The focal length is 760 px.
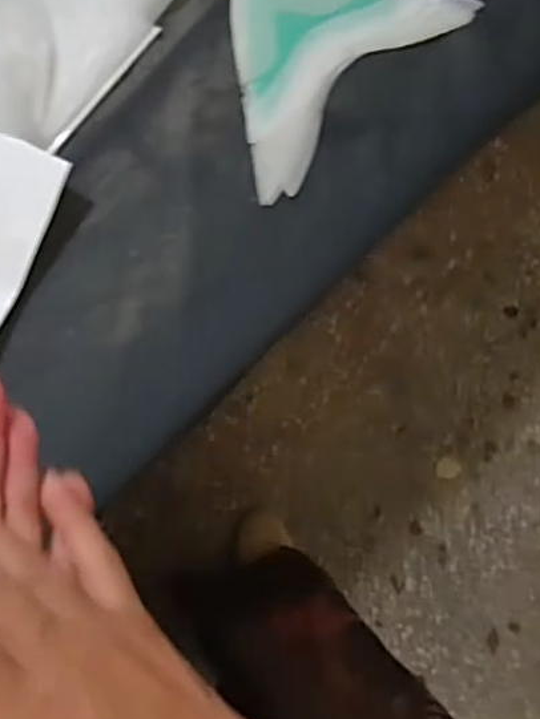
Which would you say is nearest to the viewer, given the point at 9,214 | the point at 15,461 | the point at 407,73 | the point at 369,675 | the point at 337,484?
the point at 15,461

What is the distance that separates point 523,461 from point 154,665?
1153 mm

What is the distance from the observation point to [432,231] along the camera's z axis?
130.3cm

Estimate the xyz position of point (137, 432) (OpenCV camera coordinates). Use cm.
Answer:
(-8.2, 4.3, 46.6)

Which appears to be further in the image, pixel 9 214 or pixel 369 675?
pixel 369 675

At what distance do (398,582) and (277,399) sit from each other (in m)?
0.35

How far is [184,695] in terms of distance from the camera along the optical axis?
0.28 meters

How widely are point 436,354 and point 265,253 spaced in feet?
2.85

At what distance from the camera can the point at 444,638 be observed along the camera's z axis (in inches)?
50.88

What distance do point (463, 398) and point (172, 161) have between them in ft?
3.08

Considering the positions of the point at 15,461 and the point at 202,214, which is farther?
the point at 202,214

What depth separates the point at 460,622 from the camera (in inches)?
51.13

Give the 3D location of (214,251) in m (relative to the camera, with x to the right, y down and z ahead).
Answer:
(-0.037, -0.071, 0.489)

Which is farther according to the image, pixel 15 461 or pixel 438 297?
pixel 438 297

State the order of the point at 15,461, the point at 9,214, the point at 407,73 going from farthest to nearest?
1. the point at 407,73
2. the point at 9,214
3. the point at 15,461

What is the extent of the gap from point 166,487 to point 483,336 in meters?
0.59

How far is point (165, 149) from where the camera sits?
0.48 metres

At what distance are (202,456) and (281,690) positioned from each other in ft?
1.86

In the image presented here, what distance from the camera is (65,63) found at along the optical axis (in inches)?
18.39

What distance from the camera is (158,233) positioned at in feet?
1.59

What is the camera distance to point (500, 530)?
132.4 centimetres

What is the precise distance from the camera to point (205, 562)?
4.048 ft

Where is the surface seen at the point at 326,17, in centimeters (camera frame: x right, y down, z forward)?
(3.8, -23.3, 50.1)
